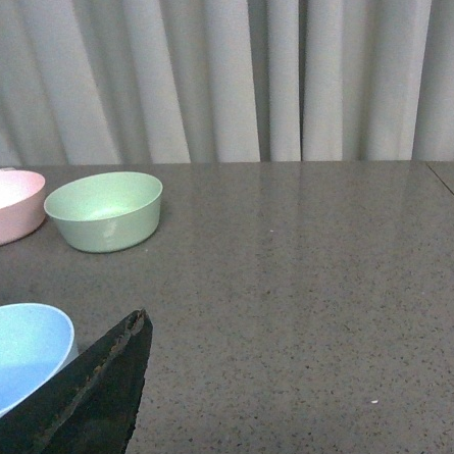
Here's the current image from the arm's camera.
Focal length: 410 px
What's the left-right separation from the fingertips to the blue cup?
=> 6.3 in to the left
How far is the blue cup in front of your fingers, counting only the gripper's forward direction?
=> 3.2 in
